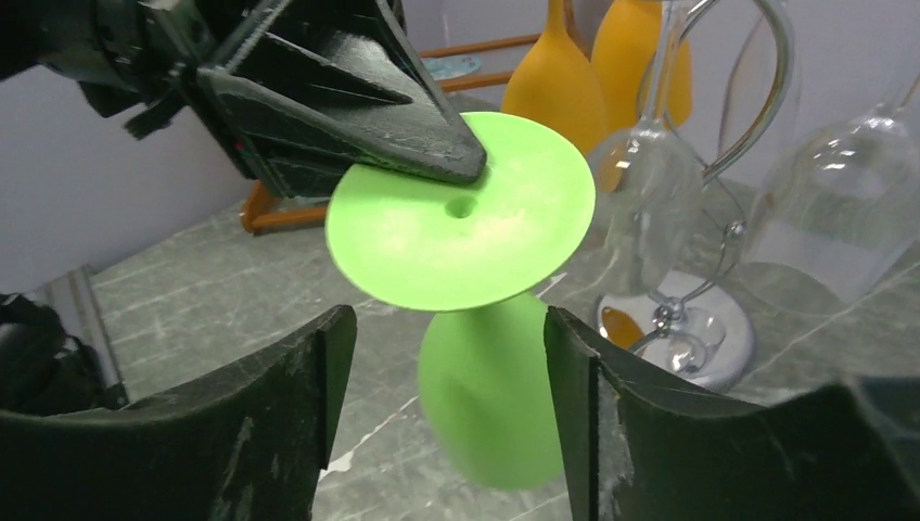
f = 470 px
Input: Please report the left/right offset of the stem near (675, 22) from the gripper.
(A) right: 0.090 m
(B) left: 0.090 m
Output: A
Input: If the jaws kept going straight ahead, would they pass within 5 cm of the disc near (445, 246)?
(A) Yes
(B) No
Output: A
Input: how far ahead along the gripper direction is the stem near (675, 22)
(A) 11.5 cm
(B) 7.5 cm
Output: A
